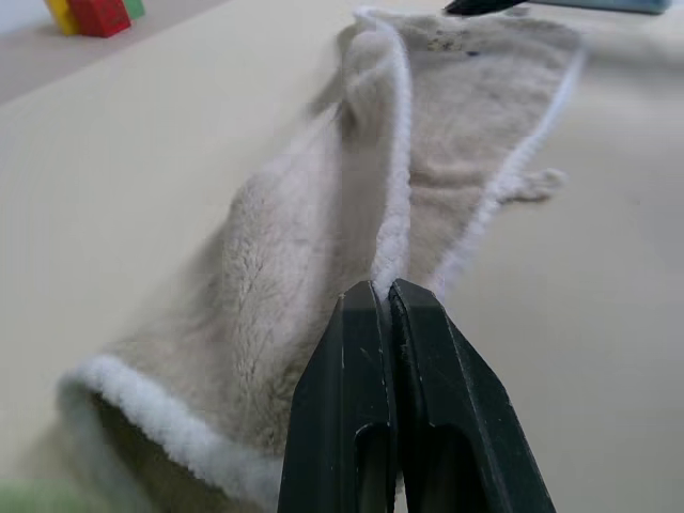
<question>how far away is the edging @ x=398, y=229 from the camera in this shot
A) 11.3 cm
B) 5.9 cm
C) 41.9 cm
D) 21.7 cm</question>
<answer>A</answer>
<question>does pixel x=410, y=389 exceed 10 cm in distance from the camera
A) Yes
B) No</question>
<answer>B</answer>
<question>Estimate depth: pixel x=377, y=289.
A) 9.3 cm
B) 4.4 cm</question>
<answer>A</answer>
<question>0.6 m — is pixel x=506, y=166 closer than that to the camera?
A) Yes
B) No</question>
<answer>A</answer>
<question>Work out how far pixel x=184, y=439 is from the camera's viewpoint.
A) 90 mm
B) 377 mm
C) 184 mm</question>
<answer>A</answer>
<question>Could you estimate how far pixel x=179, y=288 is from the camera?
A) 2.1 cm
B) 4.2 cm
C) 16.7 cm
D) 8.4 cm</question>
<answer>C</answer>
